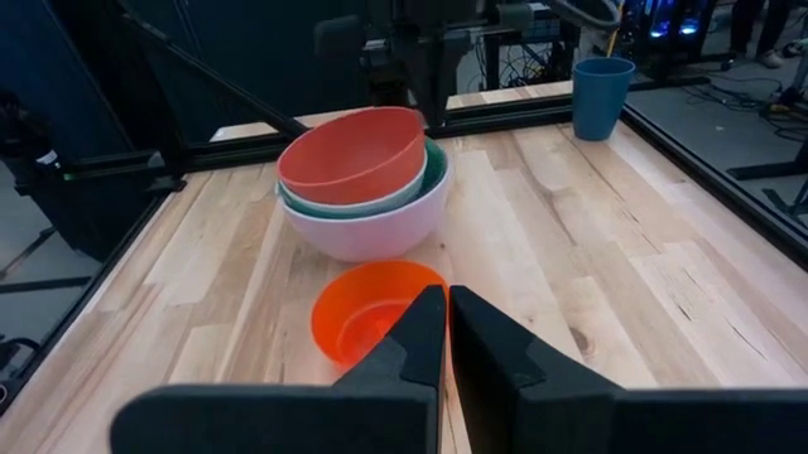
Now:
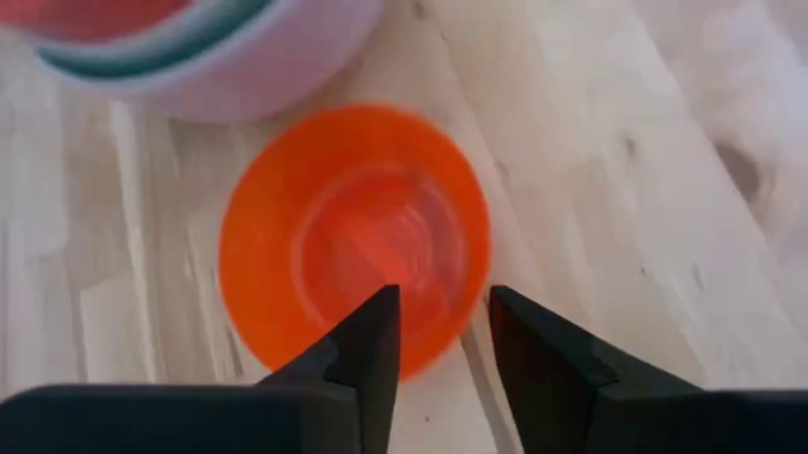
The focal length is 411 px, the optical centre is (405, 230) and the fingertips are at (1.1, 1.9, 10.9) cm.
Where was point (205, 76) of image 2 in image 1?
[345, 227]
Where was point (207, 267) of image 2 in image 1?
[282, 331]
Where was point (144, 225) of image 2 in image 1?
[254, 302]
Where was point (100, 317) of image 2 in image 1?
[198, 343]
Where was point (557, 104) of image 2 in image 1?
[499, 297]
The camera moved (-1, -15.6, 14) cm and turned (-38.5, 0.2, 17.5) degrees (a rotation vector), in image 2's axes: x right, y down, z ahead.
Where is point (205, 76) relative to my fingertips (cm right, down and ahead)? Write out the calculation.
Match in image 1: (345, 227)
Lens distortion: small
With the camera's turn undone = (345, 227) rotated by (38.5, -0.2, -17.5) degrees = (279, -69)
Disparity in y = -69 - 76 = -145 px
Pixels from centre = -69 - 230 = -299 px
Depth = (focal length * move down - pixels from centre * move ahead) / disparity = (411 * (-15.6) - (-299) * 14) / (-145) = (-6411.6 - (-4186)) / (-145) = -2225.6 / (-145) = 15.3 cm
Right of the camera: about -7.6 cm
Down from the camera: about -5.8 cm
Offset = (right, down, depth) - fingertips = (-7.6, -5.8, 15.3) - (1.1, 1.9, 10.9) = (-8.7, -7.7, 4.4) cm
Is that point where the fingertips would close? no
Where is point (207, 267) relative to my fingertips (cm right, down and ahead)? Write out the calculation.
Match in image 1: (282, 331)
Lens distortion: small
With the camera's turn undone = (282, 331) rotated by (38.5, -0.2, -17.5) degrees = (269, 82)
Disparity in y = 82 - 267 = -185 px
Pixels from centre = 82 - 230 = -148 px
Depth = (focal length * move down - pixels from centre * move ahead) / disparity = (411 * (-15.6) - (-148) * 14) / (-185) = (-6411.6 - (-2072)) / (-185) = -4339.6 / (-185) = 23.5 cm
Right of the camera = (x - centre x) * depth / focal length = (207 - 405) * 23.5 / 411 = -11.3 cm
Down from the camera = (y - centre y) * depth / focal length = (267 - 230) * 23.5 / 411 = 2.1 cm
Offset = (right, down, depth) - fingertips = (-11.3, 2.1, 23.5) - (1.1, 1.9, 10.9) = (-12.4, 0.2, 12.6) cm
Is that point where the fingertips would close? no
